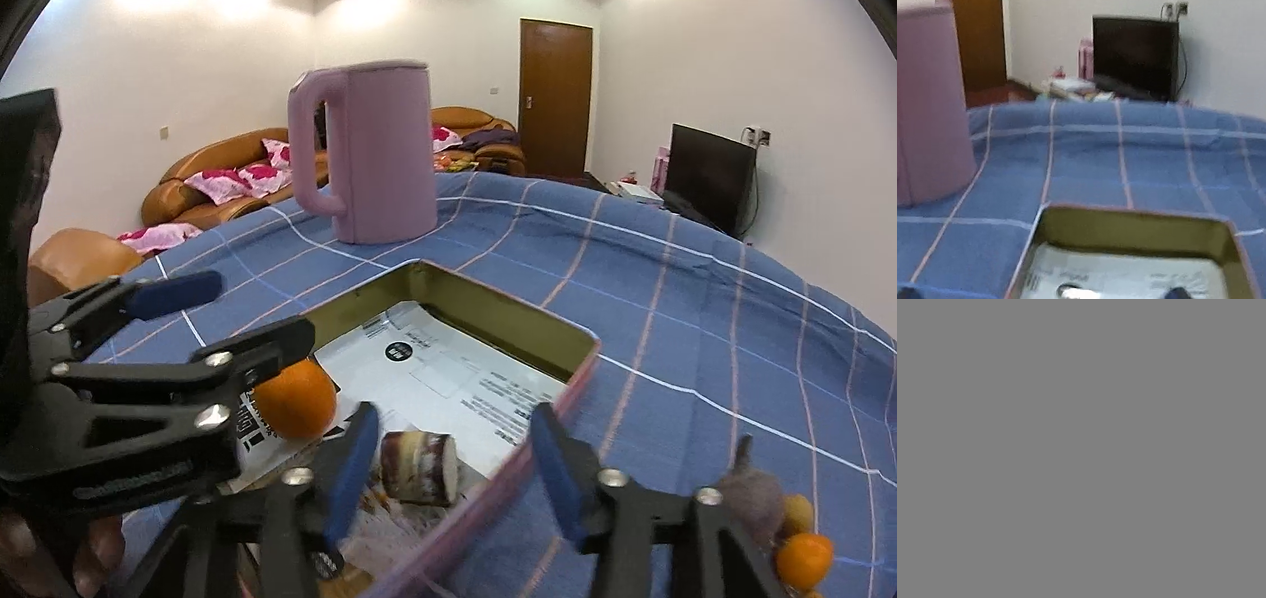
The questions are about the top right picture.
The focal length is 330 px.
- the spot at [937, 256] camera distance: 24.2 centimetres
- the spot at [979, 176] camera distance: 38.5 centimetres
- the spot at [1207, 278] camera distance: 23.0 centimetres
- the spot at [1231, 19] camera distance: 136.7 centimetres
